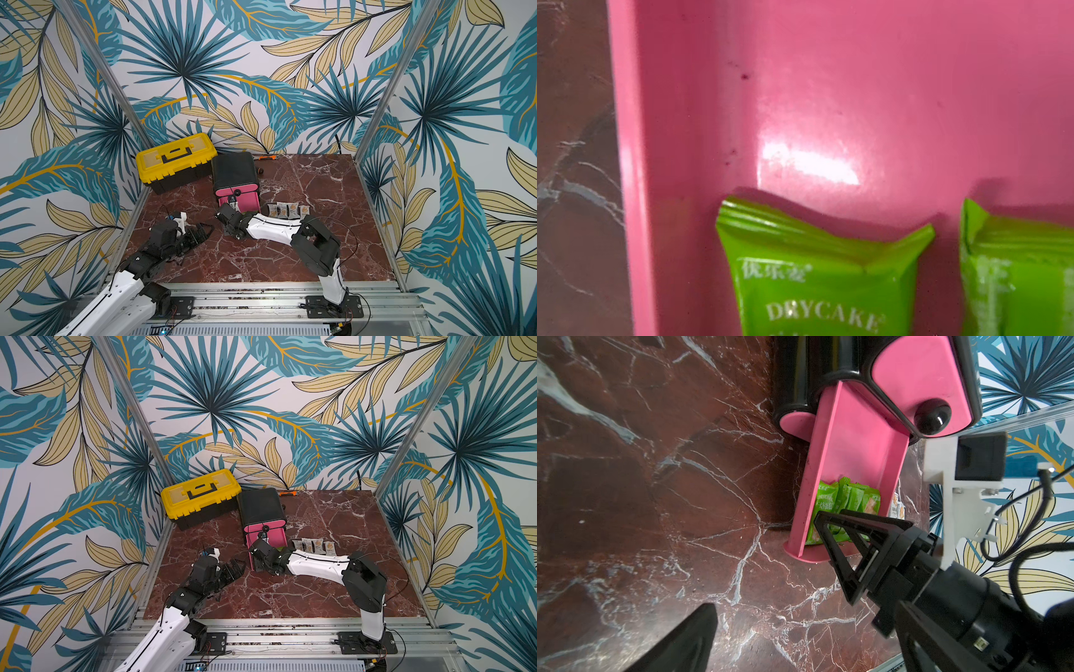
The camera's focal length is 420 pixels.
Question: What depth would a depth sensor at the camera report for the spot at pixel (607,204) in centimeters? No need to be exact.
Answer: about 19 cm

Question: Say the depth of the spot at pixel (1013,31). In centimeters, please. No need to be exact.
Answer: about 9 cm

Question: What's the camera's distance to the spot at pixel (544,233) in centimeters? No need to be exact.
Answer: about 19 cm

